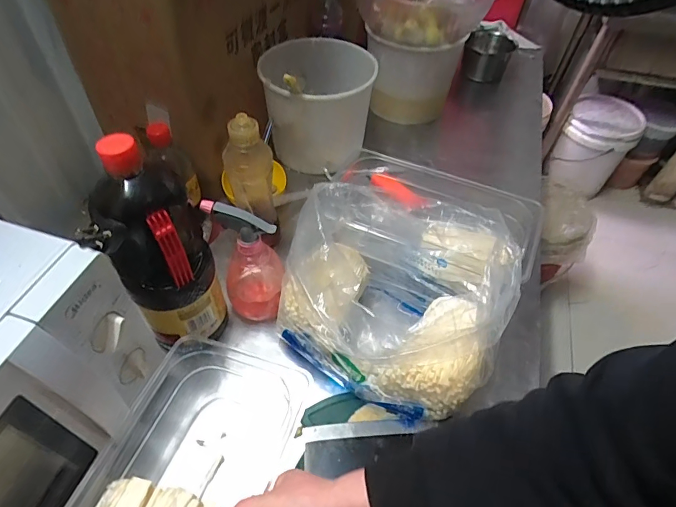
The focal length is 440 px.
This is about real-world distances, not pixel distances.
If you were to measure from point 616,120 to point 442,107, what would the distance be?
3.435 feet

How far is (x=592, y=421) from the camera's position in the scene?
290mm

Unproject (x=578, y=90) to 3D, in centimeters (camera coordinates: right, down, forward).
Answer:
(89.8, -61.0, 163.1)

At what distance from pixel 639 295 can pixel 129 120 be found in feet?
5.821

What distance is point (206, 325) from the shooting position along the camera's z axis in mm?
574

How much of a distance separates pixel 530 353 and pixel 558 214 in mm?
1018

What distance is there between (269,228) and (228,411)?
0.237 m

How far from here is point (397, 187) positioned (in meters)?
0.825

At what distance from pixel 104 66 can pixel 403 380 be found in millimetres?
628

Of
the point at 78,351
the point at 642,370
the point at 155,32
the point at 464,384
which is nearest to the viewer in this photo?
the point at 642,370

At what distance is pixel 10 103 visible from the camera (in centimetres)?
66.7

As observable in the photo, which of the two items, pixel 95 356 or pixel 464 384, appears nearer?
pixel 95 356

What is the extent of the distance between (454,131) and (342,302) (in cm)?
74.7

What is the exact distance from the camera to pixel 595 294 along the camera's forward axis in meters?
1.619

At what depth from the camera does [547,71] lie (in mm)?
1603

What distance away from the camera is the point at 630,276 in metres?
1.643

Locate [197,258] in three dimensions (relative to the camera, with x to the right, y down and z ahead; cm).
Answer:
(-16.9, 0.6, 52.7)

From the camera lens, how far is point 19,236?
1.296ft

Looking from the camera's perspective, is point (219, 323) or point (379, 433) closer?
point (379, 433)

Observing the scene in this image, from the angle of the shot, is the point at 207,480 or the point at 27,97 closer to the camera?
the point at 207,480

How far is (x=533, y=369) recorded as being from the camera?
62.1 centimetres

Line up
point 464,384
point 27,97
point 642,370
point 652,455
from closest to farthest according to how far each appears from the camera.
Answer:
point 652,455 < point 642,370 < point 464,384 < point 27,97

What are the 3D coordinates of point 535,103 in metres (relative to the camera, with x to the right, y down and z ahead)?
(0.486, -0.371, 1.077)
